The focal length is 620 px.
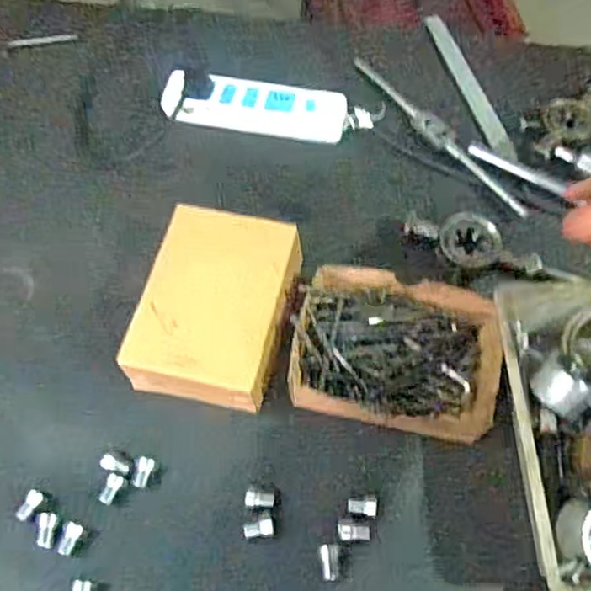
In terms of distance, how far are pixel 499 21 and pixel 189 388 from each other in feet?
3.45

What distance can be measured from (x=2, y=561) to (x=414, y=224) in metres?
0.46

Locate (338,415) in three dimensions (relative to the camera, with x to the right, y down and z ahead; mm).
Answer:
(36, 102, 527)

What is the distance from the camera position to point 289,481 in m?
0.51

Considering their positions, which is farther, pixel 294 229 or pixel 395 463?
pixel 294 229

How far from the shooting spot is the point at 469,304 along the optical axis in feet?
1.84

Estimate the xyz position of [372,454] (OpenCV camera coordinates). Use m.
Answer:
(0.064, 0.131, 0.513)

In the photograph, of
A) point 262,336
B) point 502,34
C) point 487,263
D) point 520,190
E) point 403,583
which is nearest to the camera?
point 403,583

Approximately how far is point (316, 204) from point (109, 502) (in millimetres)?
366

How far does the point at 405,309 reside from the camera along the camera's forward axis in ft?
1.84

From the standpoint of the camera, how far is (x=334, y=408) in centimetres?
52.9

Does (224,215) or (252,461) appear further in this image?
(224,215)

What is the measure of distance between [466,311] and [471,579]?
22.2 cm

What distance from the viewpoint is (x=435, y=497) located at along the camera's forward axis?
0.51 m

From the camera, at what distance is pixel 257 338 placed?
524 mm

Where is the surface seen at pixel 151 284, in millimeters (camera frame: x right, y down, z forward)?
(-127, -10, 545)

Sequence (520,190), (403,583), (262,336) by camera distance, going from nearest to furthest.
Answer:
(403,583), (262,336), (520,190)

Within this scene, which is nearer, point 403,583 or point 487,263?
point 403,583

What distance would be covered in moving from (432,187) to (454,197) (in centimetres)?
2.6

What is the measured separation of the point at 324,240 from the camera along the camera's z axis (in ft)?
2.23

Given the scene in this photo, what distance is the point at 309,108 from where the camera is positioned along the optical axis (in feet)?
2.26

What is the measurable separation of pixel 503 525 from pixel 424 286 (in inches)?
8.26

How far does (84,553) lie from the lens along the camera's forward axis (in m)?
0.48
